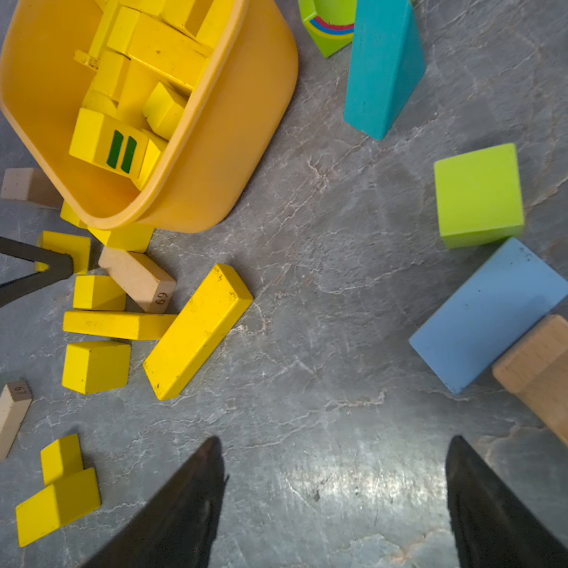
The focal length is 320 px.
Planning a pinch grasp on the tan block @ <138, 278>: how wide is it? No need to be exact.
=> 1 in
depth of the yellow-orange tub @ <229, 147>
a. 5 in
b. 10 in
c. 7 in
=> c
